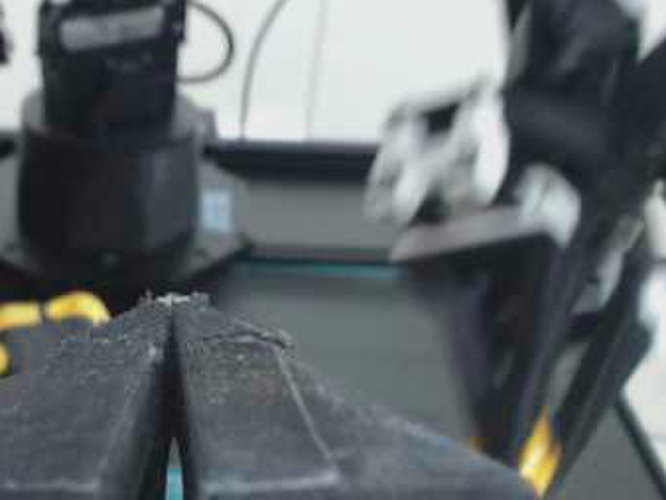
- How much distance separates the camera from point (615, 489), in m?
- 0.626 meters from the camera.
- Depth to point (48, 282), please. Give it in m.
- Estimated at 0.698 meters.
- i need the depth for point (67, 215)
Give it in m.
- The depth is 0.710 meters.
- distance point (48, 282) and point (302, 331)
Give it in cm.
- Around 14.6 centimeters, point to point.
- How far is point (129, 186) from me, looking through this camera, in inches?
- 27.6 inches from the camera.
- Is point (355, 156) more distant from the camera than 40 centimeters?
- yes
